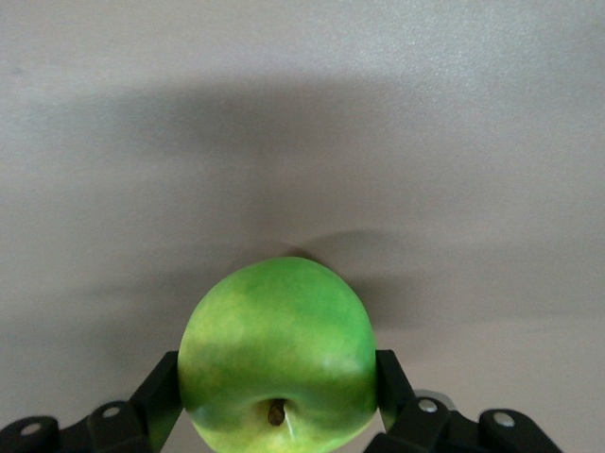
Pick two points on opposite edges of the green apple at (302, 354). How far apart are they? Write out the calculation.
Physical size ~ 7.3 cm
Edges: (179, 354), (374, 354)
Apparent size = 374 - 179 = 195 px
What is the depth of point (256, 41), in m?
0.153
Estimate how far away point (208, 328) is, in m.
0.132
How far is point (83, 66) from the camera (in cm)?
16.2
